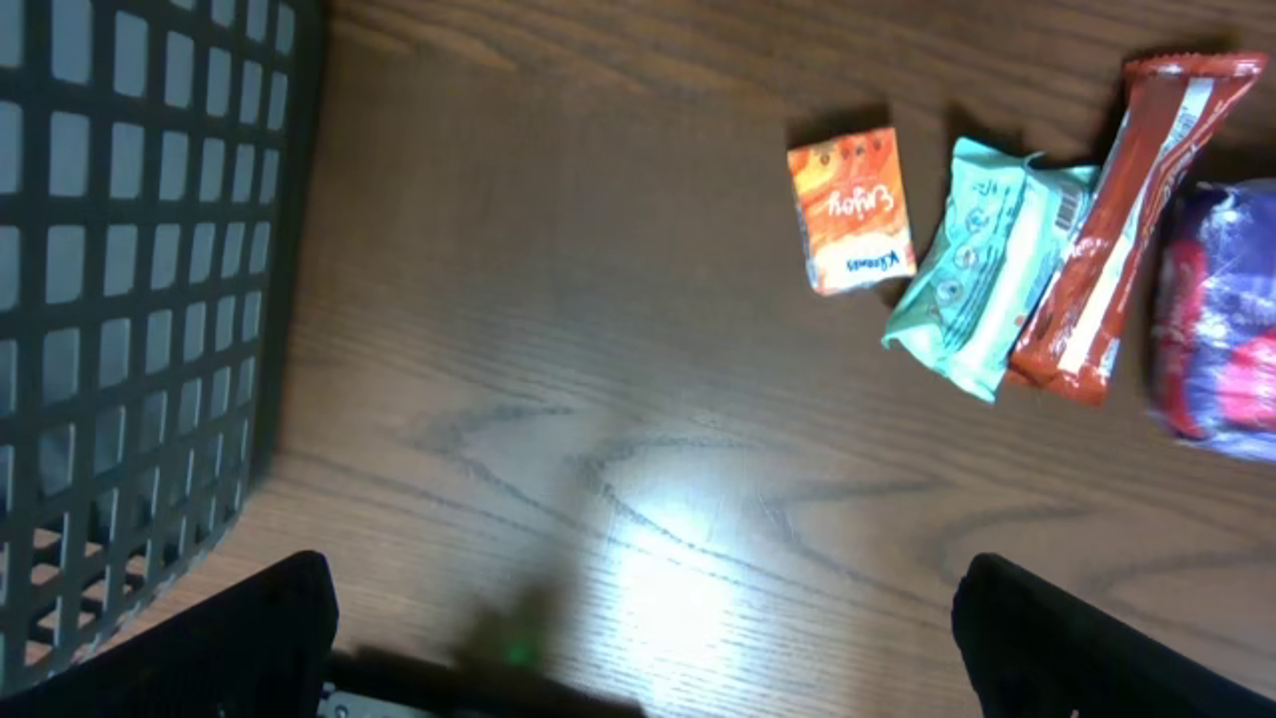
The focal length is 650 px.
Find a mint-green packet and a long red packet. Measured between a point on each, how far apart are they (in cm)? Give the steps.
Mint-green packet: at (1017, 210), depth ≈ 30.2 cm
Long red packet: at (1185, 90), depth ≈ 29.9 cm
Difference across the image ≈ 9.5 cm
Depth difference = 30.2 - 29.9 = 0.3 cm
Distance = sqrt(difference across the image^2 + depth difference^2) = sqrt(9.5^2 + 0.3^2) = 9.5 cm
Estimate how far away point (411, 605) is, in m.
0.421
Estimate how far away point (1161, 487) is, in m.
0.362
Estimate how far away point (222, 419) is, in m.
0.335
